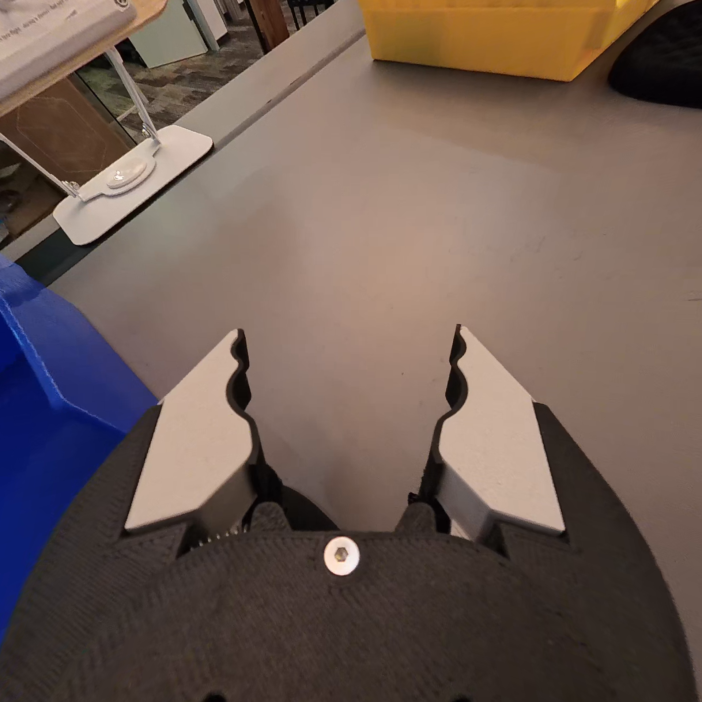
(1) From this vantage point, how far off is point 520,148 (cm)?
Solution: Approximately 25.1cm.
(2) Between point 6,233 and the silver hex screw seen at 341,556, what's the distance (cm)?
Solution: Approximately 316.1cm.
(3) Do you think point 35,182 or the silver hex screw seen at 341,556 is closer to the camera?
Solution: The silver hex screw seen at 341,556.
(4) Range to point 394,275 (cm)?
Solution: Approximately 22.3cm.
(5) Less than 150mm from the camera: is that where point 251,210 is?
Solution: No.
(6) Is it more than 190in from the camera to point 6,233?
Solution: No.
